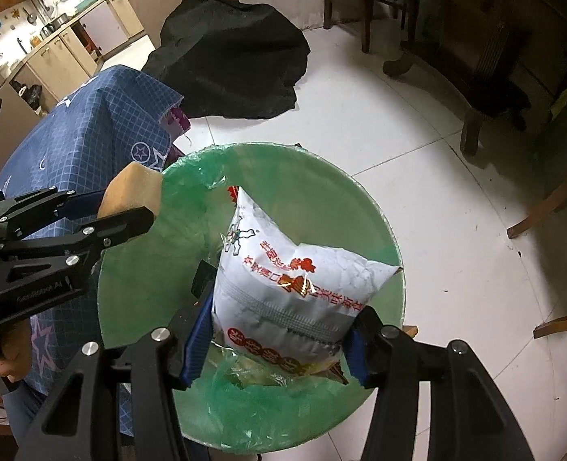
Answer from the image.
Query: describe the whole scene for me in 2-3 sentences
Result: A black gripper is holding a crumpled white plastic packet with red printing over a round green bin with a liner in it. A blue patterned cloth hangs on the left, with another black gripper in front of it holding a small tan piece. The floor is pale tile, with dark wooden furniture legs on the right and kitchen cabinets at the top left.
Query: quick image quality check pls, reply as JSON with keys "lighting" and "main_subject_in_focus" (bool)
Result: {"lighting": "bright enough to see clearly", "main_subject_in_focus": true}
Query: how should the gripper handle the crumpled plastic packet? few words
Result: hold firmly, release over the bin
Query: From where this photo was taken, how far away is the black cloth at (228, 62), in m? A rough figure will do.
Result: The black cloth at (228, 62) sits about 0.83 meters away.
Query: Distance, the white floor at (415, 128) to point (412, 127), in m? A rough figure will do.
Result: Estimated: 0.01 meters.
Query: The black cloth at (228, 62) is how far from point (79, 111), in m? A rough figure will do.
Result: Around 0.77 meters, point to point.
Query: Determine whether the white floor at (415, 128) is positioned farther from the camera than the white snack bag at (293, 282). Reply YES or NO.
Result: YES.
